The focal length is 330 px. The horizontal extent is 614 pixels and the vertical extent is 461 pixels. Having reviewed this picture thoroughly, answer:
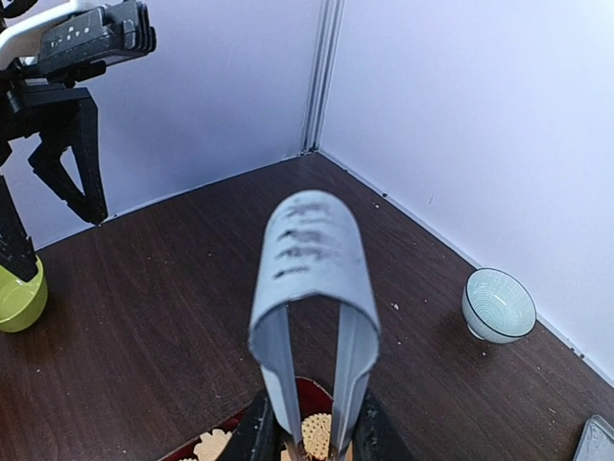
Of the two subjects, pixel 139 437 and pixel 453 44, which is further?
pixel 453 44

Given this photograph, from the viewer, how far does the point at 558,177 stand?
1.192 ft

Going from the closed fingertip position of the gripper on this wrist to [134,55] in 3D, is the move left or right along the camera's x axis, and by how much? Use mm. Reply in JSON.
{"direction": "left", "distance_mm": 88}

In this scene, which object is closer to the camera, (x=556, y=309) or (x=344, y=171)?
(x=556, y=309)

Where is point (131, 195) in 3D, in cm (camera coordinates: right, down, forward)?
(-31.4, -5.8, 50.8)

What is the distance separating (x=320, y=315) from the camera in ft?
1.265

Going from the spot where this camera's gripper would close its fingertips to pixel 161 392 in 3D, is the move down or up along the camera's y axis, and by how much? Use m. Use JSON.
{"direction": "down", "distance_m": 0.112}

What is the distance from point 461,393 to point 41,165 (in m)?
0.460

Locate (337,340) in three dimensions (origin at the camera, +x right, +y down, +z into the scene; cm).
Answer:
(2.9, 12.9, 36.2)

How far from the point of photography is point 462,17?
38.0 cm

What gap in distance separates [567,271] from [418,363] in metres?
0.282

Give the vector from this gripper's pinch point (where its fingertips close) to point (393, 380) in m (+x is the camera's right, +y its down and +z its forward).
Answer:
(0.090, 0.116, 0.238)

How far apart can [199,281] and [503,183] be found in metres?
0.459

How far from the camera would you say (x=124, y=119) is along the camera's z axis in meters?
0.426

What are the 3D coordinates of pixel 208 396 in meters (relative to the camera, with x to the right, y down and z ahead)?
(-0.104, 0.169, 0.288)

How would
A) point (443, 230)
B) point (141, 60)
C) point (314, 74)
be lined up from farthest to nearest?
1. point (314, 74)
2. point (443, 230)
3. point (141, 60)

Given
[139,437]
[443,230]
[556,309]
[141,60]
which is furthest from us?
[443,230]

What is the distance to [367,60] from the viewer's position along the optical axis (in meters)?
0.543

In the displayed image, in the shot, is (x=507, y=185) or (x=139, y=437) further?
(x=507, y=185)

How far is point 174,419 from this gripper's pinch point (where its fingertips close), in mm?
254

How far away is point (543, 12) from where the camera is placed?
289 millimetres

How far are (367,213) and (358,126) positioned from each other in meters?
0.192

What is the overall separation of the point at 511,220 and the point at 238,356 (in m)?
0.436

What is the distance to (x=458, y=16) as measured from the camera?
385 millimetres

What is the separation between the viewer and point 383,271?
1.497 ft

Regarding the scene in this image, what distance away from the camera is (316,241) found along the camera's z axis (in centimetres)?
5.0

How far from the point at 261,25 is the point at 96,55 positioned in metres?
0.466
